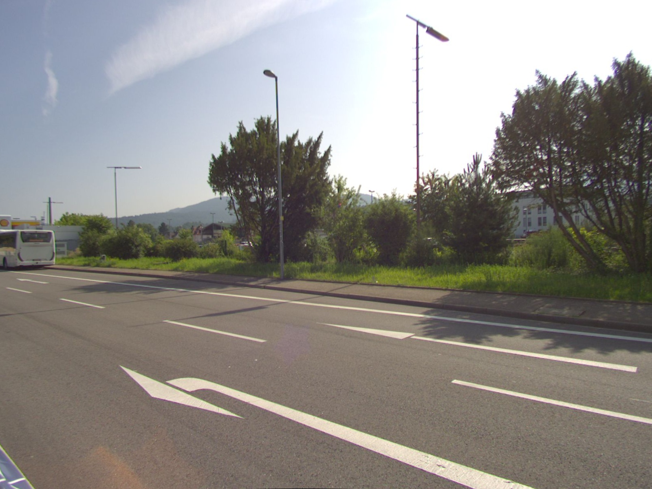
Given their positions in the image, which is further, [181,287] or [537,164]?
[181,287]

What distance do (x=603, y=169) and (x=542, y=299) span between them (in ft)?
20.5

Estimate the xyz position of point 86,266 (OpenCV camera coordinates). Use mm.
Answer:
(-18439, 1652, 30426)

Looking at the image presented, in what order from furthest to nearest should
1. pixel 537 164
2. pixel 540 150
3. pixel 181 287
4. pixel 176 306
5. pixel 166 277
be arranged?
pixel 166 277
pixel 181 287
pixel 537 164
pixel 540 150
pixel 176 306

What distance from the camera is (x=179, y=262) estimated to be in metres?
26.8

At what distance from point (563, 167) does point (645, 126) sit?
1923mm

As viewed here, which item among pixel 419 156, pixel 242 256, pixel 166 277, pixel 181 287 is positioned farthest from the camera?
pixel 242 256

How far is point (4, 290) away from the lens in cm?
1523

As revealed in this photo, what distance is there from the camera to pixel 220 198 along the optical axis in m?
21.7

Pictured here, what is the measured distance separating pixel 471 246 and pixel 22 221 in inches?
2467

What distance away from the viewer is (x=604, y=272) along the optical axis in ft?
38.6

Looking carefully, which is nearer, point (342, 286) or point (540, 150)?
point (540, 150)

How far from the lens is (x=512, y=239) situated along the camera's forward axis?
16.1 meters

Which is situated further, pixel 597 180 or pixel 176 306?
pixel 597 180

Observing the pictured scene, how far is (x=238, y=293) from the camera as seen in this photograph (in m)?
13.4

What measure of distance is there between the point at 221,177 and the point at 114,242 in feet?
52.1

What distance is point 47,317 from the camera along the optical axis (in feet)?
29.3

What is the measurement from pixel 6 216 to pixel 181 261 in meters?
32.2

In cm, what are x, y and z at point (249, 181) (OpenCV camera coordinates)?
(-391, -314, 2058)

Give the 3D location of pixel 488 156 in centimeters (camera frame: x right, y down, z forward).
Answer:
(523, -275, 1336)

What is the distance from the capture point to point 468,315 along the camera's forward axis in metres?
8.72

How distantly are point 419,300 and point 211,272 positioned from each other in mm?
12753

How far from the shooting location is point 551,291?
9907mm
